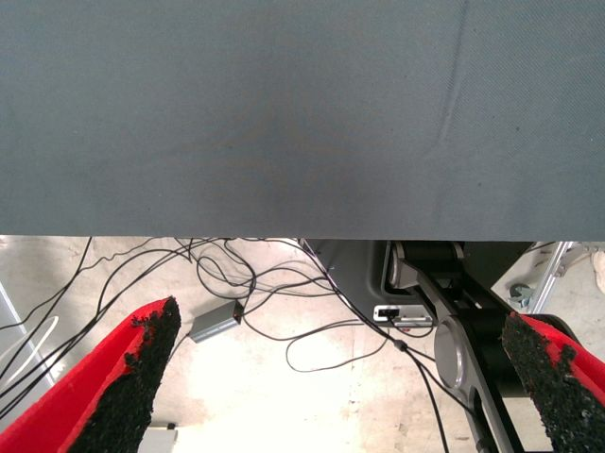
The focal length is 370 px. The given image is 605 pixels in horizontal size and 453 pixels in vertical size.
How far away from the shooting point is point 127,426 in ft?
0.23

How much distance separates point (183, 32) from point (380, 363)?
168.5 centimetres

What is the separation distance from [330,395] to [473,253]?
3.837ft

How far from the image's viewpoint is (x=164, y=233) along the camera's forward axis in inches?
9.96

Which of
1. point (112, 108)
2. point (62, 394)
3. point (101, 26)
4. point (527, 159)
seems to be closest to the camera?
point (62, 394)

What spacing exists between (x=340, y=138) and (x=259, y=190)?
0.06 m

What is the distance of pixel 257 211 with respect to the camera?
245 millimetres

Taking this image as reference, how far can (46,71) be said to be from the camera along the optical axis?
0.653 feet

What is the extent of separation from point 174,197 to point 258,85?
0.299ft

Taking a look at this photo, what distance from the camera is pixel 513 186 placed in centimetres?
23.9

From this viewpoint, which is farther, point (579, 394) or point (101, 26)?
point (101, 26)

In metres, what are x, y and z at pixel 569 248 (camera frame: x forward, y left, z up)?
(1.248, -0.894, -0.064)

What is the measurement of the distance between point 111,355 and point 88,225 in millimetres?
209

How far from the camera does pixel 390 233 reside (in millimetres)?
256

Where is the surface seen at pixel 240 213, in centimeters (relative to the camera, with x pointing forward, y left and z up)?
(24.6, 4.6, 1.1)

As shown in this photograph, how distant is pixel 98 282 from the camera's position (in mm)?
1420

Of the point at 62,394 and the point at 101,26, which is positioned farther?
the point at 101,26

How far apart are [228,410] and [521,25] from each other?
2010 millimetres

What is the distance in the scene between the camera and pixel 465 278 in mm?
809

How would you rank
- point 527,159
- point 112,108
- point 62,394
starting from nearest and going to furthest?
point 62,394, point 112,108, point 527,159

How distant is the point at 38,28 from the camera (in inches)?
7.43

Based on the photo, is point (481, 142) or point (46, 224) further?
point (46, 224)

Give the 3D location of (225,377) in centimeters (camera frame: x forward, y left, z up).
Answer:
(171.4, 39.1, -68.9)
